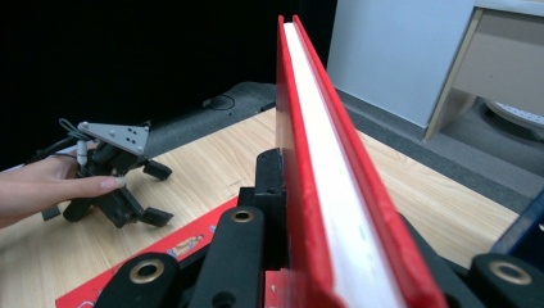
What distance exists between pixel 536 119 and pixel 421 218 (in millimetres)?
1640

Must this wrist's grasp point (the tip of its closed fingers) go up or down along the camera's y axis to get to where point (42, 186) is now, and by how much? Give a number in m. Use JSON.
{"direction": "down", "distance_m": 0.028}

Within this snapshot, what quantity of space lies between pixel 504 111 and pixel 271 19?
1.425 metres

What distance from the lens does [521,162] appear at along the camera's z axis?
1.387 metres

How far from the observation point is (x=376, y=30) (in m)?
1.491

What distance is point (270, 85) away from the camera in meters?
2.045

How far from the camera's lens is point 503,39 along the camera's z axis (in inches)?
43.91

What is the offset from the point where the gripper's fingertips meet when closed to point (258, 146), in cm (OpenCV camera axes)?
(-3.2, -2.3, 41.5)

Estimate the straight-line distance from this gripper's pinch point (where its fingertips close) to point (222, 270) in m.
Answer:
0.060

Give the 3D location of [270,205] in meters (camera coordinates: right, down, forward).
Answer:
(0.000, 0.016, 0.089)

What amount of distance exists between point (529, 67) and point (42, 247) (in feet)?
5.182

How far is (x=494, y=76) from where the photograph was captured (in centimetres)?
119.2

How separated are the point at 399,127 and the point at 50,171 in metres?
1.647

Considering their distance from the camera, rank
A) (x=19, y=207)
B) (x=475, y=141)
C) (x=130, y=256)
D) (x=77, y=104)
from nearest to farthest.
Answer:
(x=19, y=207)
(x=130, y=256)
(x=77, y=104)
(x=475, y=141)

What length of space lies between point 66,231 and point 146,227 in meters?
0.111

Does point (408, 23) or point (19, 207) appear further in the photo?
point (408, 23)

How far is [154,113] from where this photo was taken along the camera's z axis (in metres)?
1.493

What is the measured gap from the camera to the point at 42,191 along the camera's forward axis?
309 millimetres

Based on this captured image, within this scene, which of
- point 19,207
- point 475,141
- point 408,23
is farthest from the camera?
point 475,141

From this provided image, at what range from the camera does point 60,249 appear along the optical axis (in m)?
0.360

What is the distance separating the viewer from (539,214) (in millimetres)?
225

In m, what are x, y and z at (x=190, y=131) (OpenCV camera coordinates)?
(-0.466, -0.135, 1.620)

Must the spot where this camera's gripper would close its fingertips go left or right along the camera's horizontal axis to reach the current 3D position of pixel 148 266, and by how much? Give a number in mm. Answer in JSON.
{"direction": "left", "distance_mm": 37}

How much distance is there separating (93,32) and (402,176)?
1.232 metres

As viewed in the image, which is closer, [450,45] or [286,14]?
[450,45]

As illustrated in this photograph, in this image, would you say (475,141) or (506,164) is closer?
(506,164)

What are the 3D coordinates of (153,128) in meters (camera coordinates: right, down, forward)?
(-0.695, -0.153, 1.647)
